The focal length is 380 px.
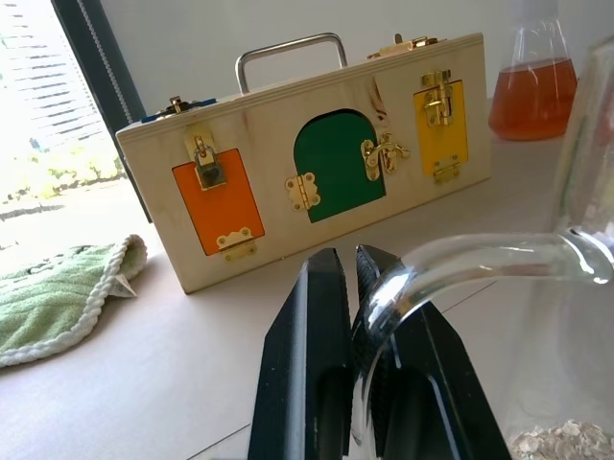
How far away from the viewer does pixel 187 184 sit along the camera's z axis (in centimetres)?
26.7

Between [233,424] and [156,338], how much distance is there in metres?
0.105

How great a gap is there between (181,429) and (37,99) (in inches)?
34.66

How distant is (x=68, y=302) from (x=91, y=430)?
126mm

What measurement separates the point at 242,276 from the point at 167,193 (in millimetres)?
87

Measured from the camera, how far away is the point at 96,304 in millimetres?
293

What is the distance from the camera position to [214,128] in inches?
10.20

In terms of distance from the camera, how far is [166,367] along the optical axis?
0.735ft

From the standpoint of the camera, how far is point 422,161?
32.5 cm

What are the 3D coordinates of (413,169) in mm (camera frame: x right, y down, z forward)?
(91, -54, 325)

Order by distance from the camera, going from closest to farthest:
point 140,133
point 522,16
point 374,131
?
point 140,133 < point 374,131 < point 522,16

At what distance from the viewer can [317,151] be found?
0.289 metres

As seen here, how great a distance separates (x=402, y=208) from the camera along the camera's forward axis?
33.4 cm

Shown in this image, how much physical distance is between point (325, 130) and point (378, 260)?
0.709ft

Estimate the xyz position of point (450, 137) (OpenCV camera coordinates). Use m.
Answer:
(0.124, -0.082, 0.327)

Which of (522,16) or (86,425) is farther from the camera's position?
(522,16)

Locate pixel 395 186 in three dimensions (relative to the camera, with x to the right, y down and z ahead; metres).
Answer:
(0.076, -0.039, 0.324)

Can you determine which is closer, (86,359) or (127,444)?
(127,444)

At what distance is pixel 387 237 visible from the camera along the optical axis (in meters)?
0.302

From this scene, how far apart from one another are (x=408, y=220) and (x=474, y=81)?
130mm

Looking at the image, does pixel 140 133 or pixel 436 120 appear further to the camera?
pixel 436 120

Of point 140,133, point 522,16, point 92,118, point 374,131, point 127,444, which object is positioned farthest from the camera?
point 92,118

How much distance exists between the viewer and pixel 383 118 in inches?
11.76
